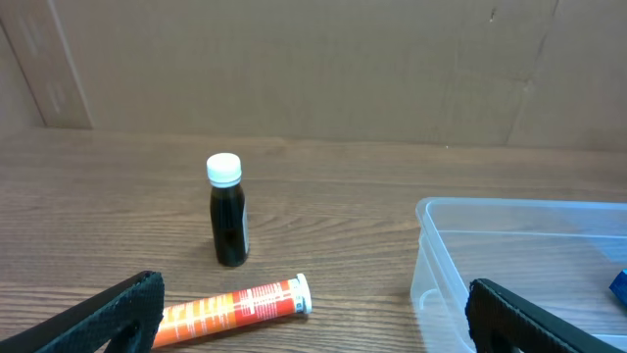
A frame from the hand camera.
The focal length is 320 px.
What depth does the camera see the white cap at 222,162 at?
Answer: Somewhere near 28.4 cm.
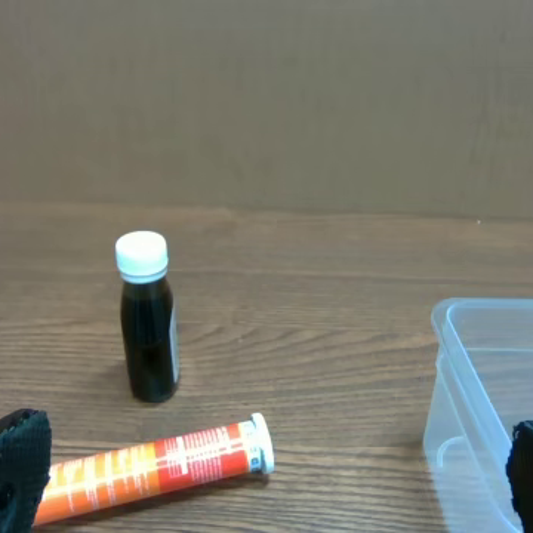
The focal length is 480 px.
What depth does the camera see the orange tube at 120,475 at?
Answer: Somewhere near 24.8 cm.
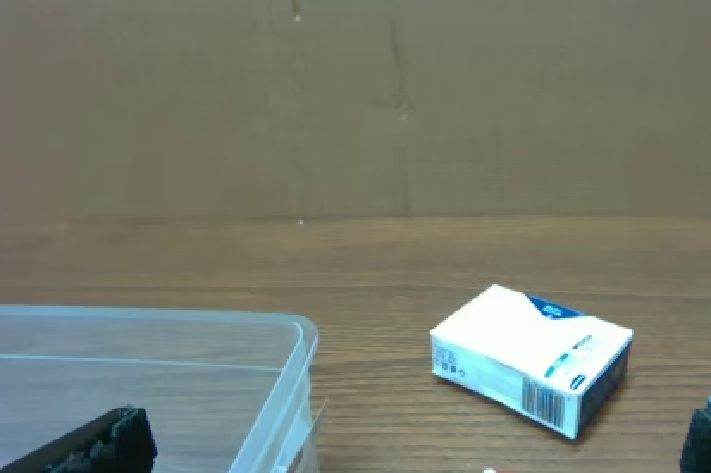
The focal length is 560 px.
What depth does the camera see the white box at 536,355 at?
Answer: Somewhere near 34.3 cm.
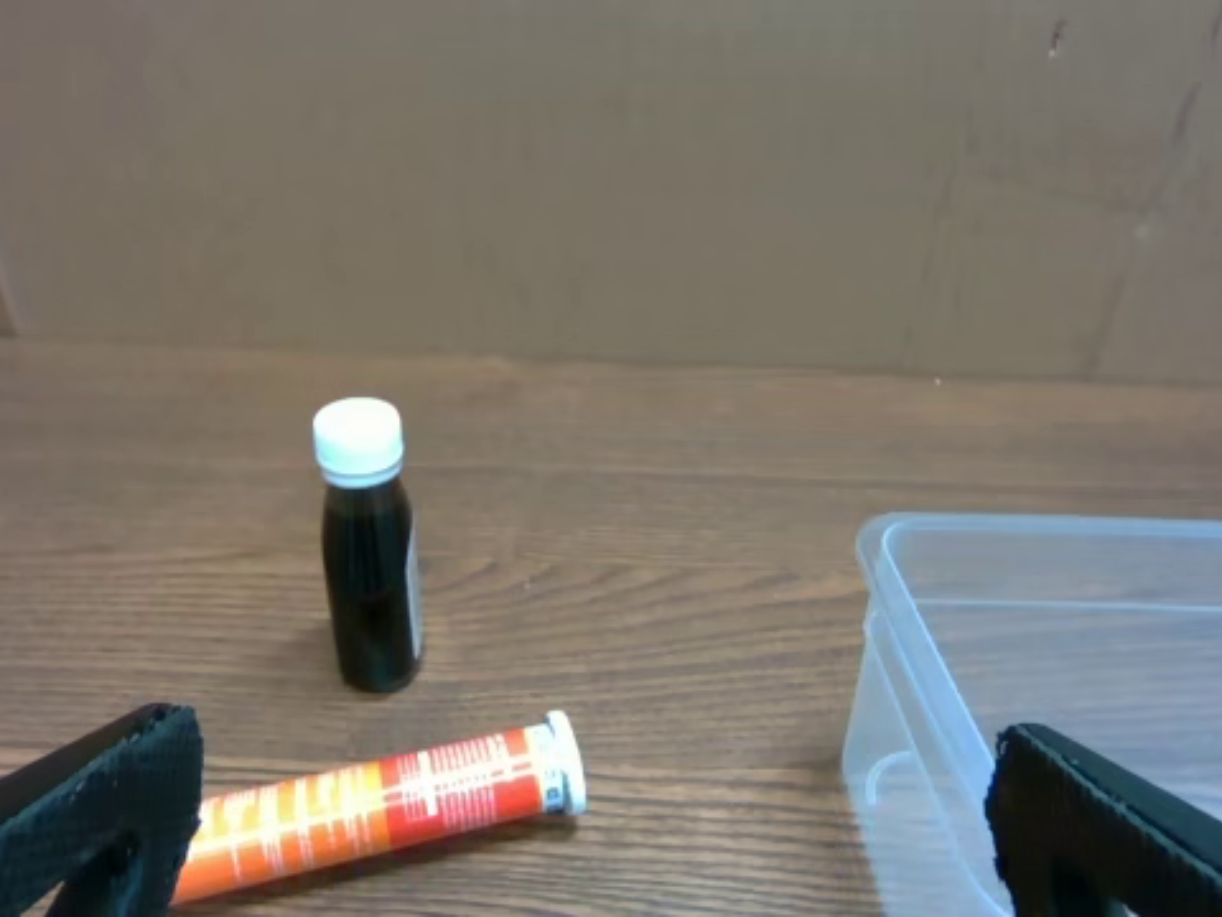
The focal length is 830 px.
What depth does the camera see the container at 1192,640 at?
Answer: Somewhere near 29.4 cm.
